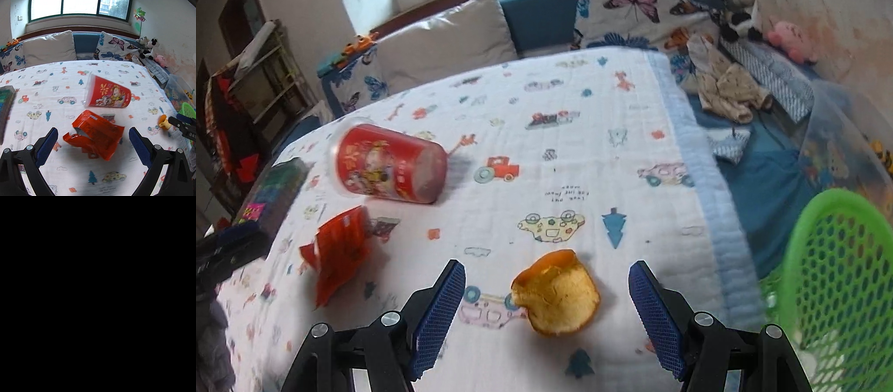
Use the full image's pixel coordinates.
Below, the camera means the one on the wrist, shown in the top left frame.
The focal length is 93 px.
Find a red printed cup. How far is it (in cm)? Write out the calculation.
Position in the image: (108, 93)
Edges: (106, 107), (112, 82)
Span in the image = √((112 − 106)² + (107 − 82)²) = 26 px
Physical span ≈ 6.4 cm
Distance from the camera = focal length × physical span / span in the image = 93 × 6.4 / 26 = 22.9 cm
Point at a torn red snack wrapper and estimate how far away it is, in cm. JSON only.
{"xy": [94, 136], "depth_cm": 18.0}
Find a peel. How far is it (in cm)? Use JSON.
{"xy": [163, 122], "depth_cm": 21.4}
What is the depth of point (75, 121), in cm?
19.7
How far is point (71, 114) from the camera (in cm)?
23.6
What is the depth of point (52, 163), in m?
0.152
